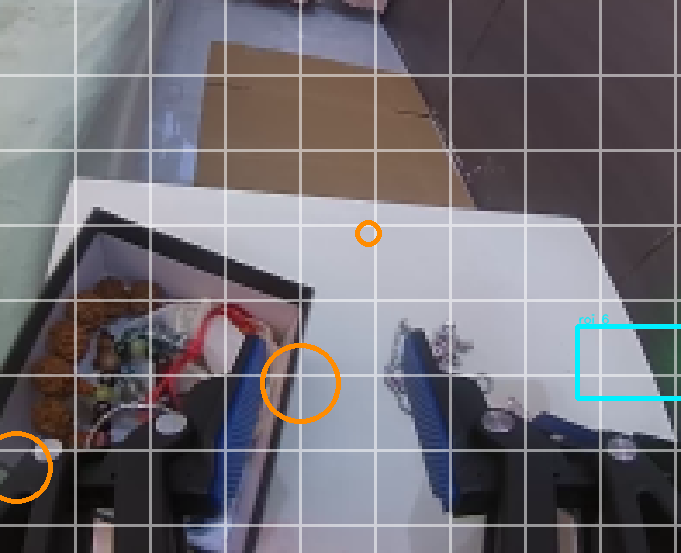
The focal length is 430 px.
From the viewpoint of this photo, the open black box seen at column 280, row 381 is 0.165 m away.
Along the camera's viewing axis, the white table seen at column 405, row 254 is 0.295 m out.
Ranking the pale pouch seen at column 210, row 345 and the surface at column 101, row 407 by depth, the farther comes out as the pale pouch seen at column 210, row 345.
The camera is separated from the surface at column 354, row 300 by 0.262 m.
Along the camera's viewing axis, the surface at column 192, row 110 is 0.952 m out.
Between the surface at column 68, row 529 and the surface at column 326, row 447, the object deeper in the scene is the surface at column 326, row 447.
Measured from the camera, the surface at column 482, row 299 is 0.296 m away.
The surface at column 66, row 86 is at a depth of 0.285 m.
